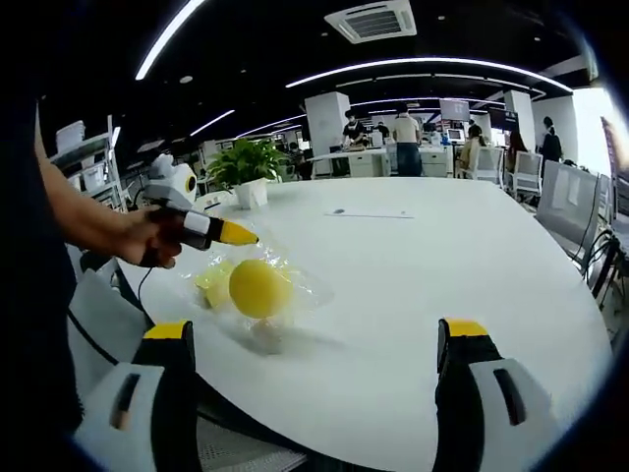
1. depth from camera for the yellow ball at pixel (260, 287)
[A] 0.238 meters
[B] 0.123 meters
[A]
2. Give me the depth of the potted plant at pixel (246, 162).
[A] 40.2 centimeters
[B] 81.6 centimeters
[B]
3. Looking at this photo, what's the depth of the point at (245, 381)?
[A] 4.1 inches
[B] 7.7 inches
[B]
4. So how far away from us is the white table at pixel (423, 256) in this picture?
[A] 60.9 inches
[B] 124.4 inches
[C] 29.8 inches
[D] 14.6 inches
[D]
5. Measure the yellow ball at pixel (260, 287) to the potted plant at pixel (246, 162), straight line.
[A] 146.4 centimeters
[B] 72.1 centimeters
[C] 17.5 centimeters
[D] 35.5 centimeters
[B]
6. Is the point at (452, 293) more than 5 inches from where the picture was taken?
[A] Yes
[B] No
[A]
